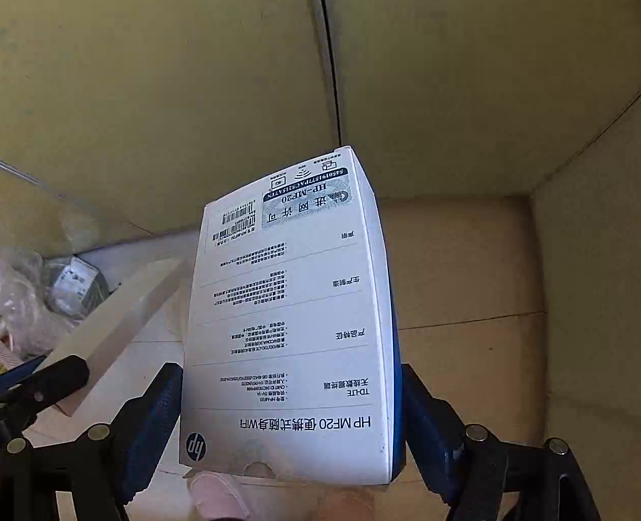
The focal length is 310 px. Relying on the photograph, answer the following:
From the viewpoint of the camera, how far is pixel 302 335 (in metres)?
0.088

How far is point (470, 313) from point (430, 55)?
0.439m

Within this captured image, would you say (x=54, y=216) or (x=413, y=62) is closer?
(x=413, y=62)

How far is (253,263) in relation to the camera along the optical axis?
0.107 meters

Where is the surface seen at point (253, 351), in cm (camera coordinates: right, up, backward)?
(-2.0, -2.8, -9.2)

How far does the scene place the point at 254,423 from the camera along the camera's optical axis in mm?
82

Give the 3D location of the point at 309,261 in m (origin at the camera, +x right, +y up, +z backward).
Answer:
(-0.004, 0.000, -0.098)

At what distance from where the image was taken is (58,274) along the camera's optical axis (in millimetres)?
463

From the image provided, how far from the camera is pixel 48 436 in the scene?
1.563 feet

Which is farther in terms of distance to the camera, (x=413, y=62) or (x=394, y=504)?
(x=394, y=504)

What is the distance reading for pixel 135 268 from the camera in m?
0.547

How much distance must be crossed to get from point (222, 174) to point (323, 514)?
0.574 meters

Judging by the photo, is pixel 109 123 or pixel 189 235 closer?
pixel 109 123

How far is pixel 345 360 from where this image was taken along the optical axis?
0.264 feet

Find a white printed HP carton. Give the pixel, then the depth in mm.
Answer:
(293, 318), 92 mm

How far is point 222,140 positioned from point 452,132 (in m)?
0.221

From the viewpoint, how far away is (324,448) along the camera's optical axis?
0.072 meters

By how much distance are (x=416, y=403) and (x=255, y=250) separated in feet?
0.243
